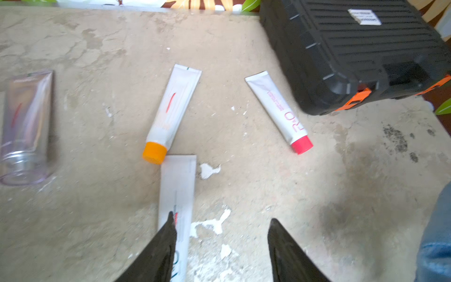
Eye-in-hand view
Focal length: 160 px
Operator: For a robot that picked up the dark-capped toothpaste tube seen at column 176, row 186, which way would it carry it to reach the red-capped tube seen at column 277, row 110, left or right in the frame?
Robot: right
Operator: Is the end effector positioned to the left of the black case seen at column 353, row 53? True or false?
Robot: true
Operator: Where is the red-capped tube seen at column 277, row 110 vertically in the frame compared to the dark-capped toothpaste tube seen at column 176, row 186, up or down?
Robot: up
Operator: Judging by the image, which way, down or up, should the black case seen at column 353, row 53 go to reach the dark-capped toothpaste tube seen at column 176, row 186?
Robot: down
